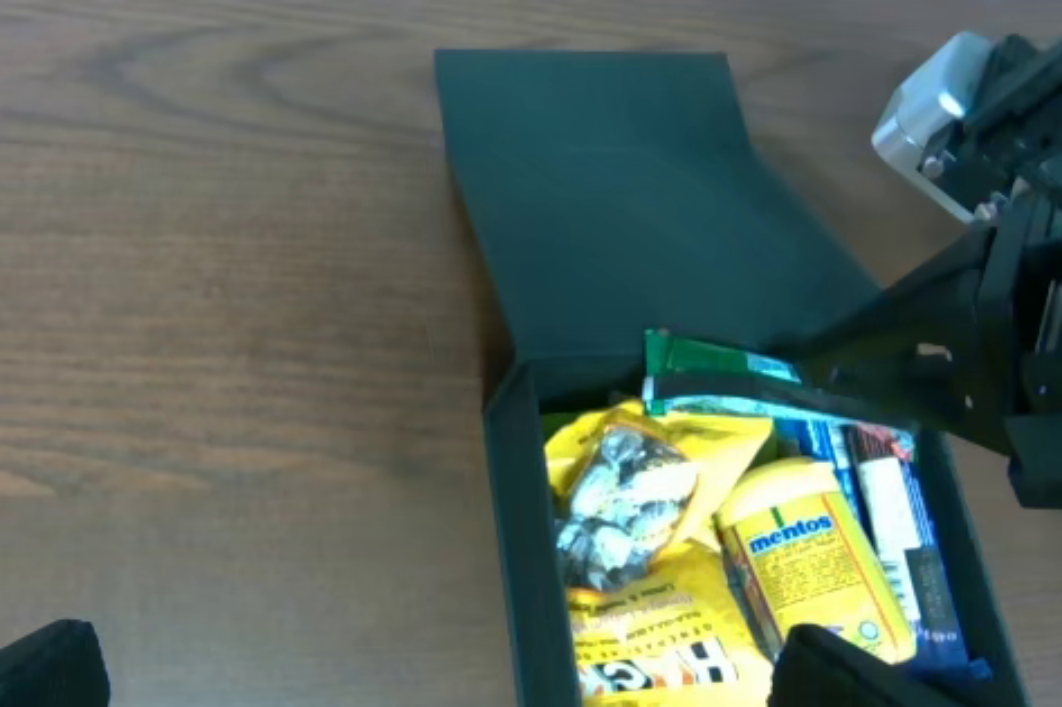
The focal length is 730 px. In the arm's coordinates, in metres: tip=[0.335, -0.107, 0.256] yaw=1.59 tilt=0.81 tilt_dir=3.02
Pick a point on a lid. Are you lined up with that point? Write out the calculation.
Lid: at (643, 227)
Where the gripper would land if lowered vertically: (347, 662)
Error right in the image ≈ 0.145 m
Error up in the image ≈ 0.220 m
Image right, in the arm's axes = (cos(yaw), sin(yaw)) = (cos(1.59), sin(1.59)) = (-0.019, 1.000)
Image up, in the arm's axes = (-sin(yaw), cos(yaw)) = (-1.000, -0.019)
Move = error right * image right + error up * image up = 0.145 * (-0.019, 1.000) + 0.220 * (-1.000, -0.019) = (-0.223, 0.141) m
Goal = tip + move = (0.335, -0.107) + (-0.223, 0.141) = (0.112, 0.034) m
Distance to move = sqrt((-0.223)^2 + 0.141^2) = 0.264 m
Lined up (within 0.02 m)? 0.264 >= 0.02, so no
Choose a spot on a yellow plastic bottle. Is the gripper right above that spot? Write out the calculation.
Yellow plastic bottle: at (793, 537)
Where the gripper would land if lowered vertically: (347, 662)
Error right in the image ≈ 0.184 m
Error up in the image ≈ 0.050 m
Image right, in the arm's axes = (cos(yaw), sin(yaw)) = (cos(1.59), sin(1.59)) = (-0.019, 1.000)
Image up, in the arm's axes = (-sin(yaw), cos(yaw)) = (-1.000, -0.019)
Move = error right * image right + error up * image up = 0.184 * (-0.019, 1.000) + 0.050 * (-1.000, -0.019) = (-0.053, 0.183) m
Goal = tip + move = (0.335, -0.107) + (-0.053, 0.183) = (0.282, 0.076) m
Distance to move = sqrt((-0.053)^2 + 0.183^2) = 0.191 m
Lined up (within 0.02 m)? 0.191 >= 0.02, so no
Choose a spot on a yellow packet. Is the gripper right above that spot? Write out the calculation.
Yellow packet: at (674, 665)
Where the gripper would land if lowered vertically: (347, 662)
Error right in the image ≈ 0.133 m
Error up in the image ≈ -0.001 m
Image right, in the arm's axes = (cos(yaw), sin(yaw)) = (cos(1.59), sin(1.59)) = (-0.019, 1.000)
Image up, in the arm's axes = (-sin(yaw), cos(yaw)) = (-1.000, -0.019)
Move = error right * image right + error up * image up = 0.133 * (-0.019, 1.000) + (-0.001) * (-1.000, -0.019) = (-0.002, 0.133) m
Goal = tip + move = (0.335, -0.107) + (-0.002, 0.133) = (0.333, 0.026) m
Distance to move = sqrt((-0.002)^2 + 0.133^2) = 0.133 m
Lined up (within 0.02 m)? 0.133 >= 0.02, so no
